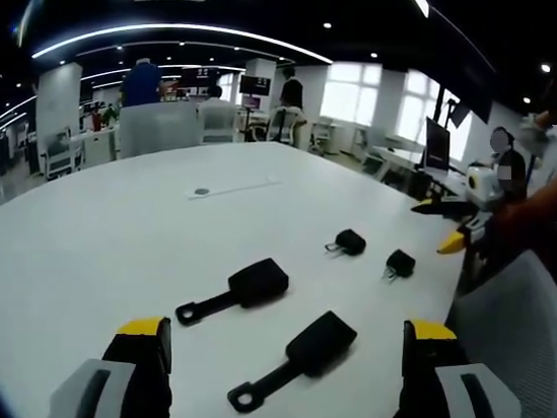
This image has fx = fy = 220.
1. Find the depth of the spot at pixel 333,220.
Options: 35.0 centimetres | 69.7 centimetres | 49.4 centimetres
49.4 centimetres
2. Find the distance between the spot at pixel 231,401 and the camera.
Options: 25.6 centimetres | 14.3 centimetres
14.3 centimetres
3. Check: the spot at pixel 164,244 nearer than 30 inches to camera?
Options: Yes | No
Yes
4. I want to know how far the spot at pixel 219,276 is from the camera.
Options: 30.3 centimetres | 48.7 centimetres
30.3 centimetres
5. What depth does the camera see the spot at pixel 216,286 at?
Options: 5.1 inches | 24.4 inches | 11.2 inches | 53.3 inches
11.2 inches
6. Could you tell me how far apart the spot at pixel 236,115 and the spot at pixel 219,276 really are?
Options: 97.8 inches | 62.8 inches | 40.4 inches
97.8 inches
